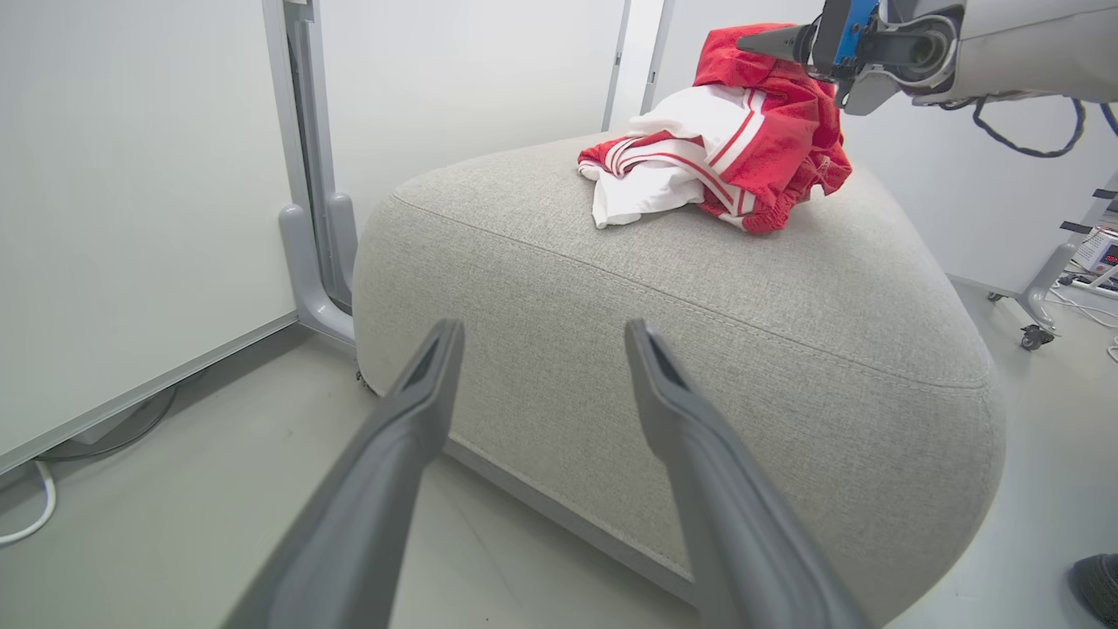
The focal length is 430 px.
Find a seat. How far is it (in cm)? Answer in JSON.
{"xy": [699, 332], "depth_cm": 28.1}
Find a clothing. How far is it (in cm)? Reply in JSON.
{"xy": [742, 131], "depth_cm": 31.0}
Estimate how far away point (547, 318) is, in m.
0.323
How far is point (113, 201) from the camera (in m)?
0.408
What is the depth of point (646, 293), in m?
0.298
